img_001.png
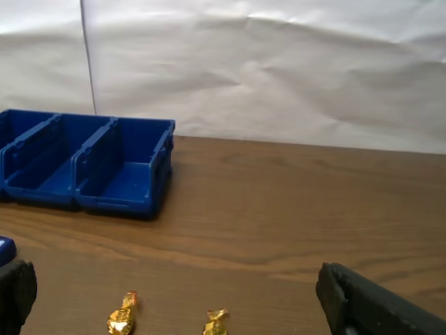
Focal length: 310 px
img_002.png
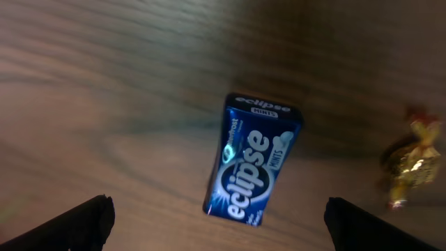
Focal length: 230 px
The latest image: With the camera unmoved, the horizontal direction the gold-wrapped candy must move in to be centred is left.
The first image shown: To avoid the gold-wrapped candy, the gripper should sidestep right.
